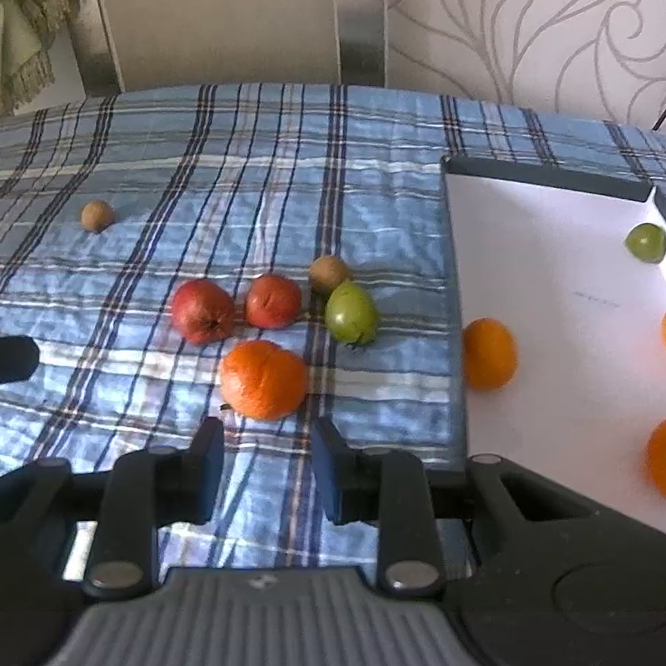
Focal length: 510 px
Query: To carry the orange located at [262, 377] over to the small brownish fruit located at [96, 214], should the arm head toward the left side of the frame?
Result: yes
Query: If a gradient fades the image to black at its bottom edge, which of the orange located at [262, 377] or the small brownish fruit located at [96, 214] would be dimmed more?
Result: the orange
Query: If the image were flipped top-to-bottom, would the small brownish fruit located at [96, 214] lie to the right or left of the orange located at [262, 377]?
Result: left
Query: With focus locked on the orange located at [262, 377], does the small brownish fruit located at [96, 214] sit behind the focus or in front of the focus?
Result: behind the focus
